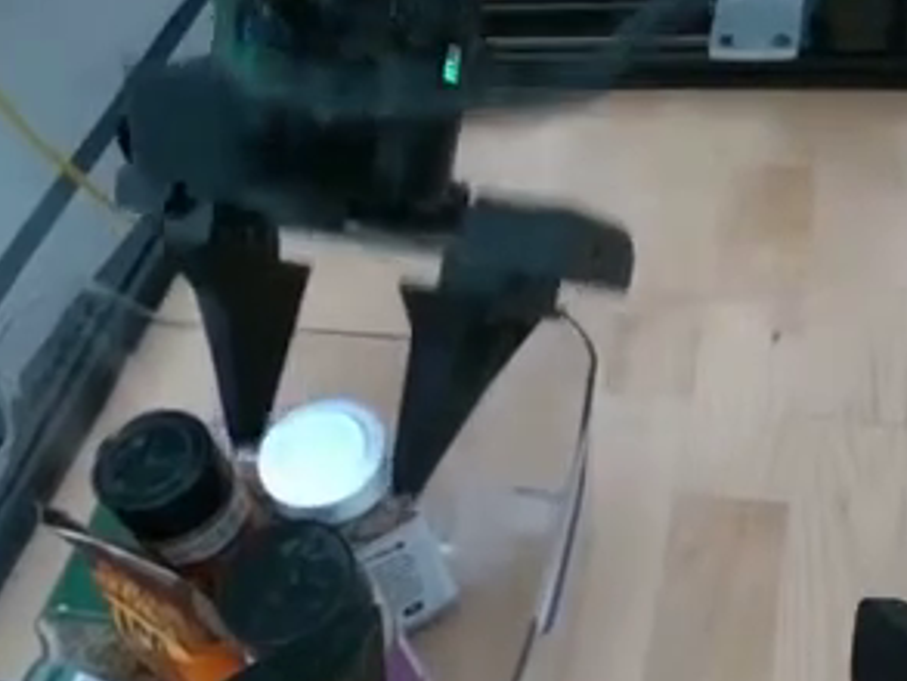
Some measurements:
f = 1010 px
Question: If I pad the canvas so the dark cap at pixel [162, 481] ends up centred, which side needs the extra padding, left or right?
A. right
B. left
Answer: B

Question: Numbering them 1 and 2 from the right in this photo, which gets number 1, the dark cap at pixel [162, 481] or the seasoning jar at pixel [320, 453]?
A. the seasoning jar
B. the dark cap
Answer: A

